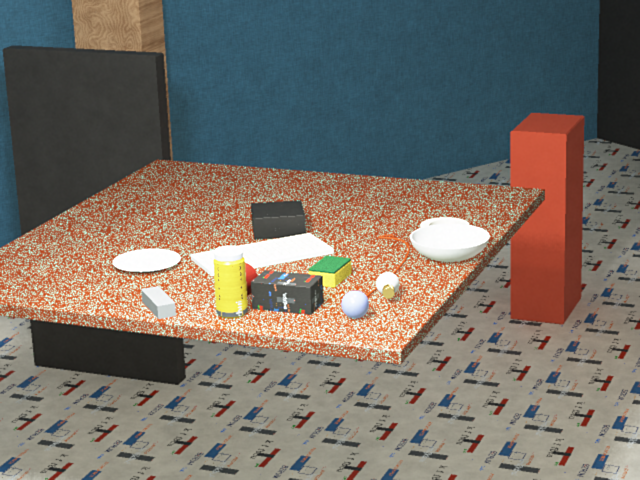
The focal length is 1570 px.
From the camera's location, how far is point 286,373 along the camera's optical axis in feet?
15.77

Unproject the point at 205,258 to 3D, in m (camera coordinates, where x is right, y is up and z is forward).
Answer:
(-0.260, -0.042, 3.571)

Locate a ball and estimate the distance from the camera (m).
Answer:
(355,304), 3.197 m

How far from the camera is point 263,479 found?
4.15m

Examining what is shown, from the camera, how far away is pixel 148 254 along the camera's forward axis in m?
3.63

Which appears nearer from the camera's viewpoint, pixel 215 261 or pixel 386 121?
pixel 215 261

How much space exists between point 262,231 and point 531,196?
0.72m

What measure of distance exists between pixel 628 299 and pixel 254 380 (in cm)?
136.5

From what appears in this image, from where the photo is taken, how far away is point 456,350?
4932mm

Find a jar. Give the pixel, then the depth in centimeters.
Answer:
(230,282), 322.3 centimeters

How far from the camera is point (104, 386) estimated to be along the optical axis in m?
4.76

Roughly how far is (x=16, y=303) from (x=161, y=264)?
1.184ft

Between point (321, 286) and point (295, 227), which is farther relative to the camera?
point (295, 227)

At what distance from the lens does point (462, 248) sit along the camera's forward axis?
3478mm

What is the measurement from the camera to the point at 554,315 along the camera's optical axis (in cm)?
510.2

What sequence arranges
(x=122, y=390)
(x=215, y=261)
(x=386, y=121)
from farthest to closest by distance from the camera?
1. (x=386, y=121)
2. (x=122, y=390)
3. (x=215, y=261)

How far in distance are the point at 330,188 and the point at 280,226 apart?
1.374 feet

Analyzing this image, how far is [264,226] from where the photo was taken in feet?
12.24

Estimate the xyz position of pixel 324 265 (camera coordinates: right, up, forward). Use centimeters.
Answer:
(1.0, -5.6, 343.5)
